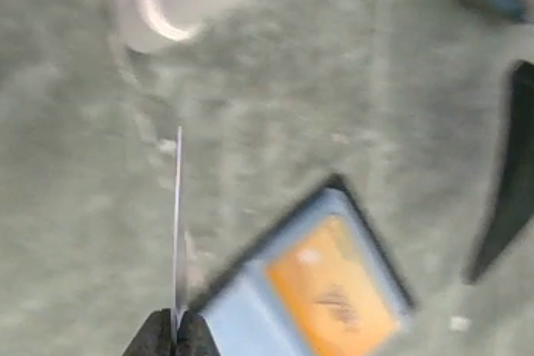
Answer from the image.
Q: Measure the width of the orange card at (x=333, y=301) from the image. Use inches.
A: 2.1 in
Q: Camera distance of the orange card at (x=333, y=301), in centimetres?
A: 38.0 cm
